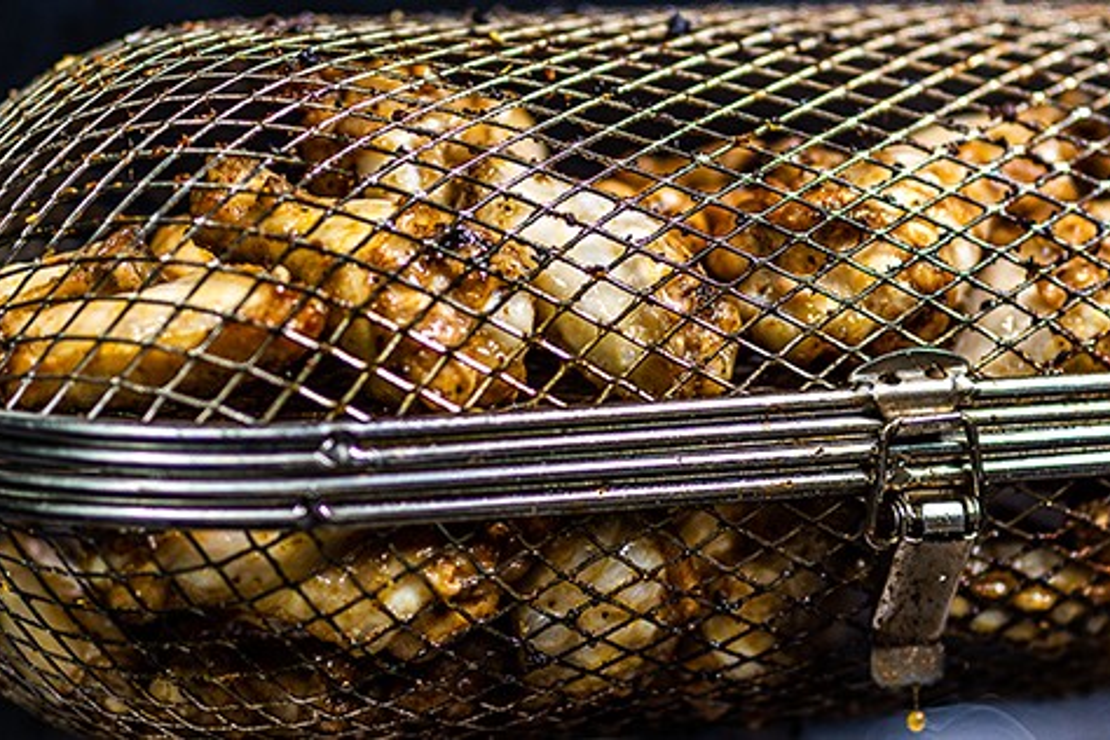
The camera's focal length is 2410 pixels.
Q1. At what distance from the camera does the metal latch appear? Measure in cm.
A1. The camera is separated from the metal latch by 41.6 cm.

Q2. At what distance from the camera does the stainless steel band near (715, 441) appear? Measure in cm.
A2. The camera is separated from the stainless steel band near (715, 441) by 40.5 cm.

Q3. At what distance from the camera does the spot at pixel (708, 357) appear? Measure in cm.
A3. The camera is separated from the spot at pixel (708, 357) by 41.5 cm.

Q4. At what distance from the camera does the spot at pixel (736, 439) appear? Measure in cm.
A4. The camera is separated from the spot at pixel (736, 439) by 40.5 cm.

